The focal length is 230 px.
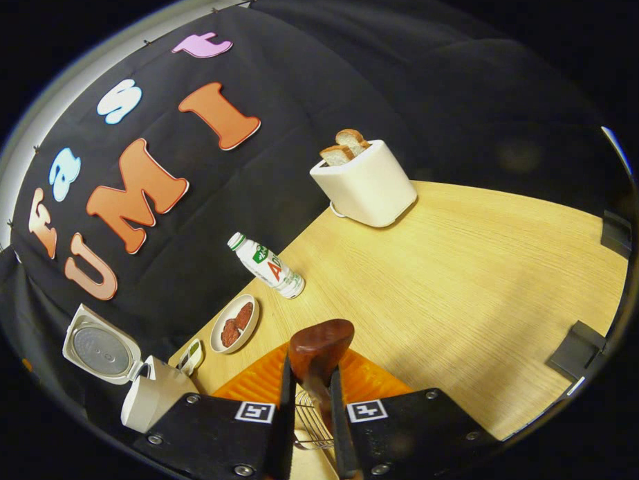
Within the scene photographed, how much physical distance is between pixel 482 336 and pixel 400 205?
0.291 meters

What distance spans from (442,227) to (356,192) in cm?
16.0

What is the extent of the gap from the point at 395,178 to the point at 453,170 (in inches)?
20.21

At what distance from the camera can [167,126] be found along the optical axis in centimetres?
50.6

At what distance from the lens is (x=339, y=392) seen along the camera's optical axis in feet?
0.276

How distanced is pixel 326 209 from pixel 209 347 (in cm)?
65.1

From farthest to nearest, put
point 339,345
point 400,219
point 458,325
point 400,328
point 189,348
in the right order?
point 189,348
point 400,219
point 400,328
point 458,325
point 339,345

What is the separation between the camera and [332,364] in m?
0.102

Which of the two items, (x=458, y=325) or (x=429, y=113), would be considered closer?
(x=458, y=325)

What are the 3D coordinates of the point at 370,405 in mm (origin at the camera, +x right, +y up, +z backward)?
(22, -77, -65)

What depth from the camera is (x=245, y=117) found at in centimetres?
59.1

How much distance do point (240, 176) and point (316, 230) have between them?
31.6cm

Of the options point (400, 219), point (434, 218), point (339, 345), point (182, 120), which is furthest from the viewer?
point (182, 120)

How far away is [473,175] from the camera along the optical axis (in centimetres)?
62.4

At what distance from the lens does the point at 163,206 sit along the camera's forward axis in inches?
23.03

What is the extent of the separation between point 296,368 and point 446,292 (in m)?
0.215

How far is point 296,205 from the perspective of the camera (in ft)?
2.410

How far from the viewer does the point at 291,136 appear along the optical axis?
0.657 meters

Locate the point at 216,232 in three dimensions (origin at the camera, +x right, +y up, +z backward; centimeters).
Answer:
(-34.2, 3.0, -67.7)

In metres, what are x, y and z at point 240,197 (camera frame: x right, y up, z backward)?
(-0.254, 0.156, -0.670)

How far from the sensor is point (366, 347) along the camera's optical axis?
0.252 m

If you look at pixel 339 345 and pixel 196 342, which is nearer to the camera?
pixel 339 345

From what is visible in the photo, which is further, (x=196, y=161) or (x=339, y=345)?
(x=196, y=161)
